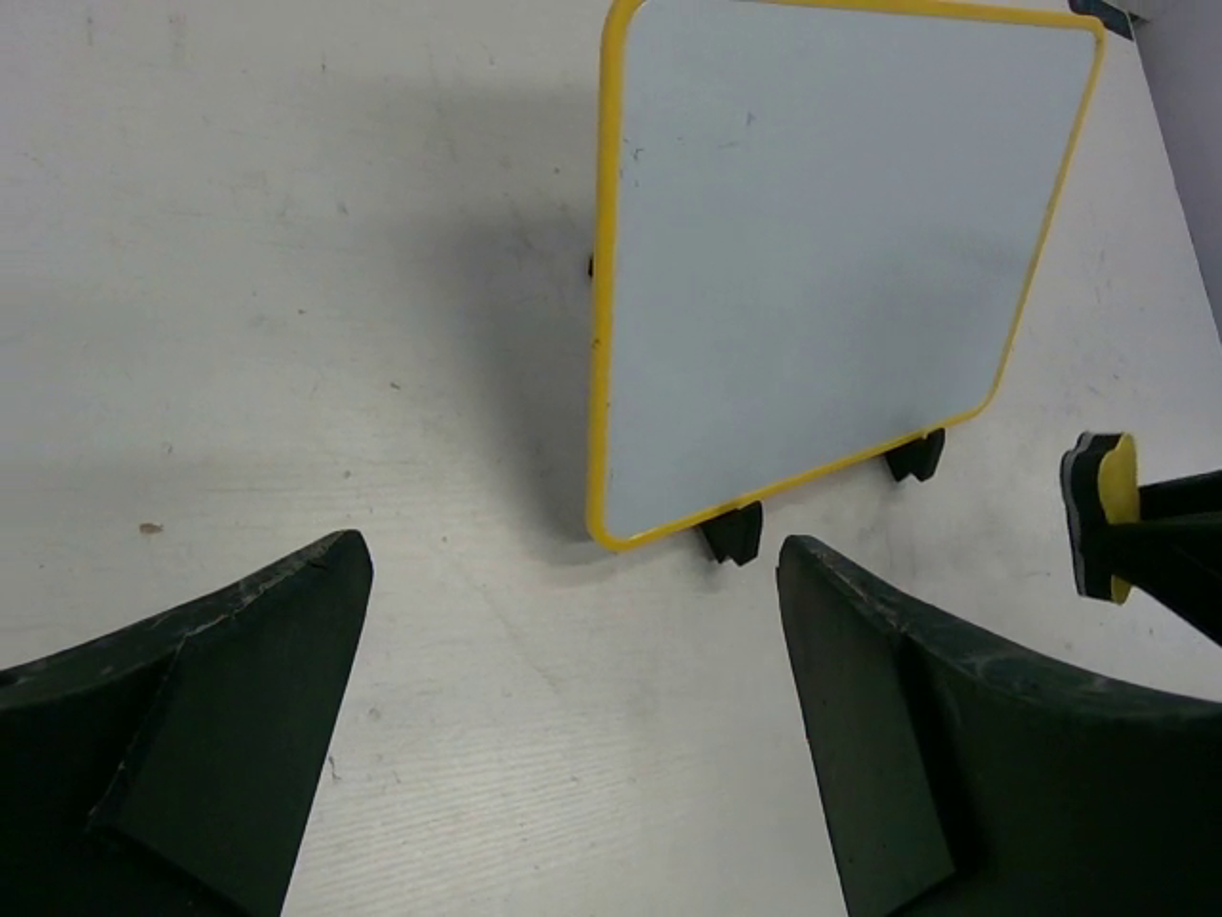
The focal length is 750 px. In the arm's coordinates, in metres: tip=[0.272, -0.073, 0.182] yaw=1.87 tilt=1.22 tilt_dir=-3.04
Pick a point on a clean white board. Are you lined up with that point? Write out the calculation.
Clean white board: pixel (837, 172)
Spot straight below the gripper: (377, 615)
Error right in the picture ≈ 0.139 m
Error up in the picture ≈ 0.172 m
Picture right, in the arm's axes = (cos(yaw), sin(yaw)) = (cos(1.87), sin(1.87)) = (-0.295, 0.956)
Picture up, in the arm's axes = (-sin(yaw), cos(yaw)) = (-0.956, -0.295)
Move = error right × picture right + error up × picture up = 0.139 × (-0.295, 0.956) + 0.172 × (-0.956, -0.295) = (-0.205, 0.082) m
Target = tip + move = (0.272, -0.073) + (-0.205, 0.082) = (0.067, 0.009) m
Length of the move = √((-0.205)² + 0.082²) = 0.221 m
Lined up (within 0.02 m)? 0.221 ≥ 0.02, so no
